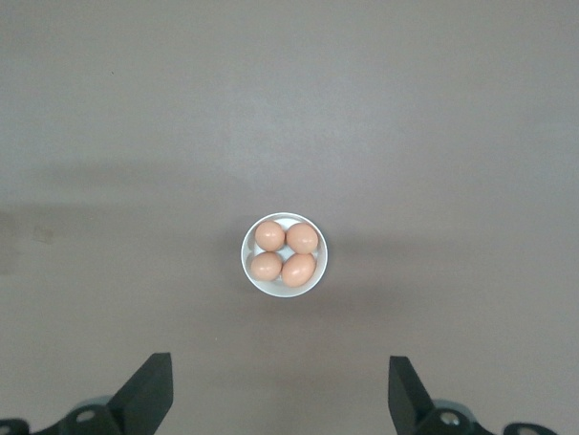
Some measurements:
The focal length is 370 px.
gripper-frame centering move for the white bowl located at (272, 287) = left 3.6 centimetres / down 6.1 centimetres
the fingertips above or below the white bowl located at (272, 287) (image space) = below
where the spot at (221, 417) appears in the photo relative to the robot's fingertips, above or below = below
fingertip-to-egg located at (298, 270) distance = 34.9 centimetres
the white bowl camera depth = 52.1 centimetres
